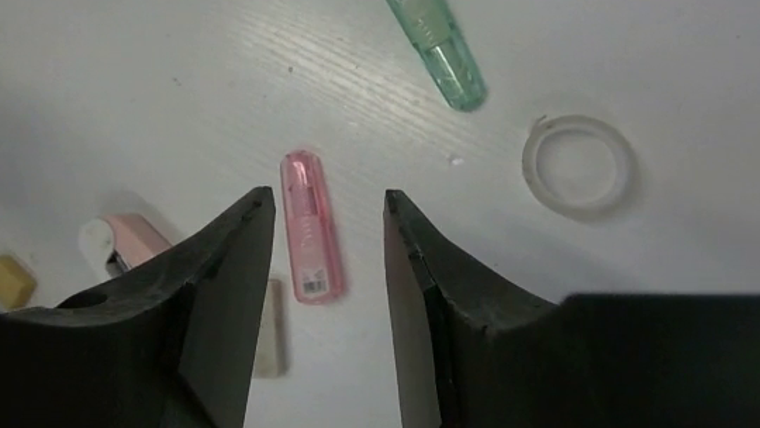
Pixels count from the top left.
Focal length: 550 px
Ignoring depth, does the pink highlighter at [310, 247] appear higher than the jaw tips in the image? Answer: No.
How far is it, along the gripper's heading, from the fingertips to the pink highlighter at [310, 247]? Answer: Roughly 2.7 in.
